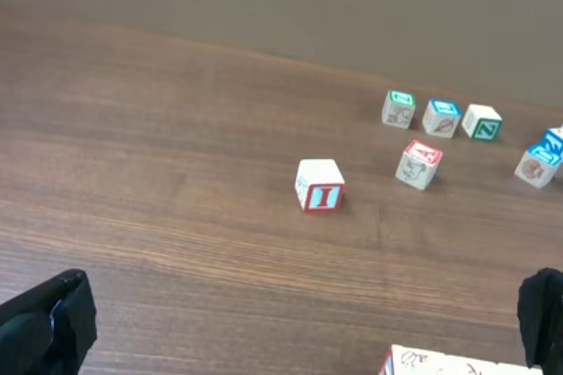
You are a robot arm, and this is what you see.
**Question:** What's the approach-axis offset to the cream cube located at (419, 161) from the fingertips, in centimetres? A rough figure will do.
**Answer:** 28 centimetres

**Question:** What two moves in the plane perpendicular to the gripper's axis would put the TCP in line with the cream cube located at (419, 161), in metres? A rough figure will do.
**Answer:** 0.09 metres to the right, 0.13 metres down

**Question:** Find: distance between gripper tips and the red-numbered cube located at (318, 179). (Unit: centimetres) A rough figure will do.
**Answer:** 26 centimetres

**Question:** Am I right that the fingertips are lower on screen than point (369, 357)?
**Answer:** no

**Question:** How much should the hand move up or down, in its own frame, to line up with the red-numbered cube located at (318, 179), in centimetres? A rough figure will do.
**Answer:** 11 centimetres down

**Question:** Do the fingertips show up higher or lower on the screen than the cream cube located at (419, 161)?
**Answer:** lower

